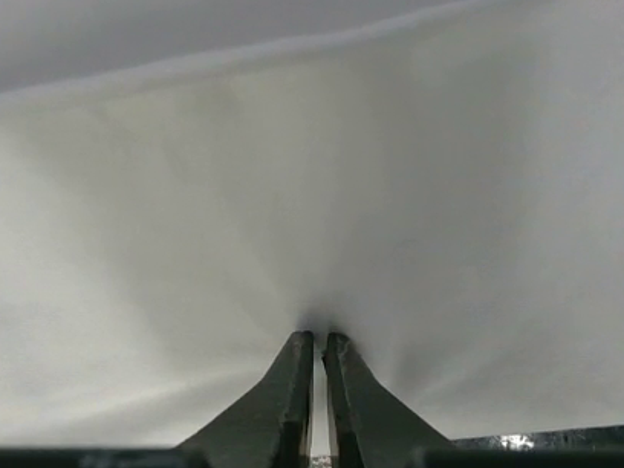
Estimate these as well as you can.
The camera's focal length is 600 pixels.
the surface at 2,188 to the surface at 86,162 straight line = 2.3 centimeters.
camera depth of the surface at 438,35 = 11.7 centimeters.
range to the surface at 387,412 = 9.4 centimeters.
